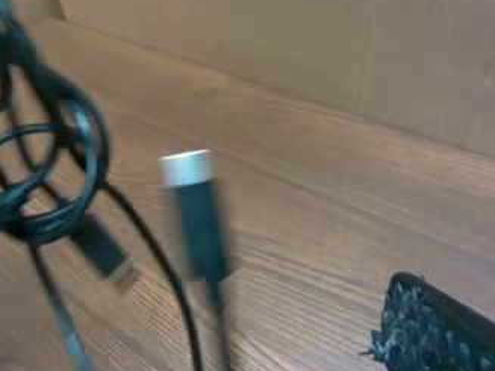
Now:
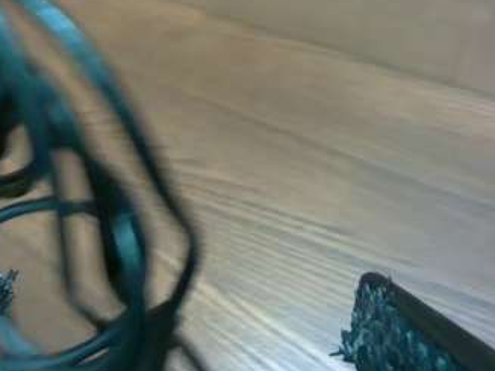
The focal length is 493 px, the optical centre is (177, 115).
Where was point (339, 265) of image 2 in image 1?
[357, 316]
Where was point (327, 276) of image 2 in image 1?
[345, 325]
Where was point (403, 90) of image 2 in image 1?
[417, 152]
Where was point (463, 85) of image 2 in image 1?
[474, 149]
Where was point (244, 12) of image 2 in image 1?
[267, 77]
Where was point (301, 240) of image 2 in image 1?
[321, 290]
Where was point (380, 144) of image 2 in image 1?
[395, 202]
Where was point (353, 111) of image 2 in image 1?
[369, 170]
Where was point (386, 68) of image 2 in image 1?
[401, 132]
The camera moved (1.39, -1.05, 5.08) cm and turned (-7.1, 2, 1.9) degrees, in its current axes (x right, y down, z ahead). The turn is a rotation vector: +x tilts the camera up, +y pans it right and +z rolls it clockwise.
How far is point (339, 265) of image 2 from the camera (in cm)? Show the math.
Same point in image 1: (357, 316)
Lens distortion: small
With the camera's turn undone = (357, 316) rotated by (7.1, -2, -1.9) degrees = (336, 241)
Shift in y = 241 - 265 = -24 px
Pixels from centre = 241 - 115 = 126 px
Depth = (focal length · move down - pixels from centre · move ahead) / shift = (493 · (-1.05) - 126 · 5.08) / (-24) = (-517.65 - 640.08) / (-24) = -1157.73 / (-24) = 48.2 cm
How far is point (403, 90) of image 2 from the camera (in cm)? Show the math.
Same point in image 1: (417, 152)
Lens distortion: small
With the camera's turn undone = (417, 152) rotated by (7.1, -2, -1.9) degrees = (396, 83)
Shift in x = 396 - 403 = -7 px, too small to triangulate
Depth by eye ≈ 62.5 cm
